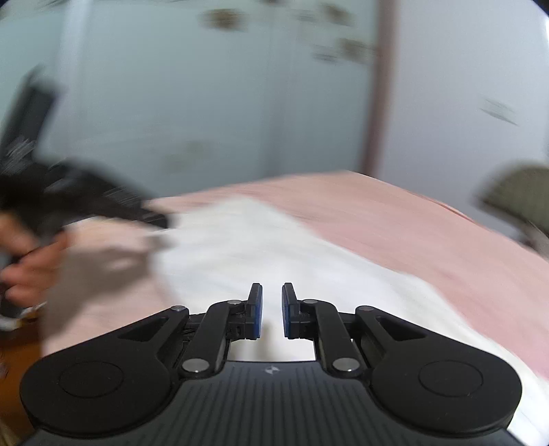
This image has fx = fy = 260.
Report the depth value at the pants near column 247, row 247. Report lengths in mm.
321mm.
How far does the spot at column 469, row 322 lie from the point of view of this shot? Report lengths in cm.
24.1cm.
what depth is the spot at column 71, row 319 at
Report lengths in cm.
18.5cm.
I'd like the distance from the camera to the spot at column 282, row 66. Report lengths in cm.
91.6cm.
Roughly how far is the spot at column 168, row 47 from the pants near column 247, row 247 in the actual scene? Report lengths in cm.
72.9cm.
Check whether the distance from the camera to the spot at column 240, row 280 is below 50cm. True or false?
True.
